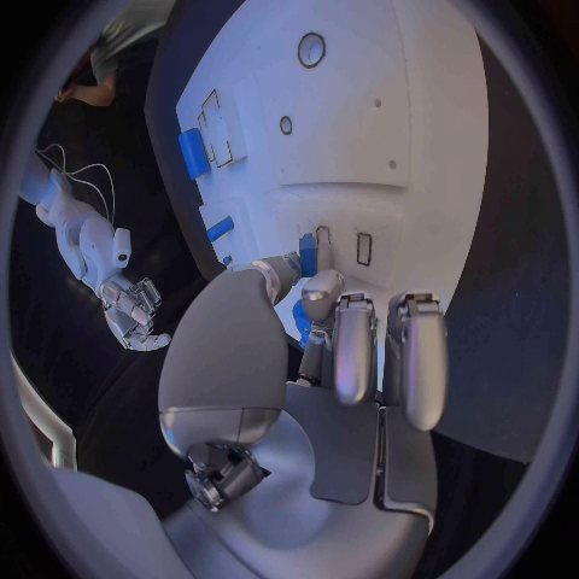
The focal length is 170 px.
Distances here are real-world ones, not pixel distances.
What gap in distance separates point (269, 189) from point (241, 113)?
7.4 centimetres

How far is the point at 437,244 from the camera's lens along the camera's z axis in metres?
0.085

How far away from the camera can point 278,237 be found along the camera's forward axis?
0.181 metres

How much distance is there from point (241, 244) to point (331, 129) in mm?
167

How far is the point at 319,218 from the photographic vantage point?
133mm

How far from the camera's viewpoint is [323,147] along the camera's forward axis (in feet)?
0.324

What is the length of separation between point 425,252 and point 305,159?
0.105m

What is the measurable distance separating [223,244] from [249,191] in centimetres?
10.5

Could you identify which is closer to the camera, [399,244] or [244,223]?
[399,244]

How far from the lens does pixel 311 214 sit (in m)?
0.135

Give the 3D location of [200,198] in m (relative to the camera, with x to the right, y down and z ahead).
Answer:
(-0.164, -0.134, 0.258)

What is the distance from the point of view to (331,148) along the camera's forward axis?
9.6cm

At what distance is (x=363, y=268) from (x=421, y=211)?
58 mm

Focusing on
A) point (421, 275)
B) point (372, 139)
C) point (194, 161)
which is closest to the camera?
point (372, 139)

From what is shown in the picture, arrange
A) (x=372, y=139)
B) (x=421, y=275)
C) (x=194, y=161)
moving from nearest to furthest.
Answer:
(x=372, y=139) → (x=421, y=275) → (x=194, y=161)

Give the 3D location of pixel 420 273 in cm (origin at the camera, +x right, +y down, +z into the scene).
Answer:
(9.8, -1.0, 10.3)

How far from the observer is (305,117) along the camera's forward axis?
0.094 metres

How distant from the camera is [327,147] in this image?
0.320 feet

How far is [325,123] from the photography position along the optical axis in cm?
8.9

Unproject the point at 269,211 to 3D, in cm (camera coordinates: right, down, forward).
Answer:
(-2.3, -6.8, 17.1)

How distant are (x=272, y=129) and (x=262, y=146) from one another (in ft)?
0.080

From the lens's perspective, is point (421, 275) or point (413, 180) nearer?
point (413, 180)

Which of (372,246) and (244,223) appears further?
(244,223)
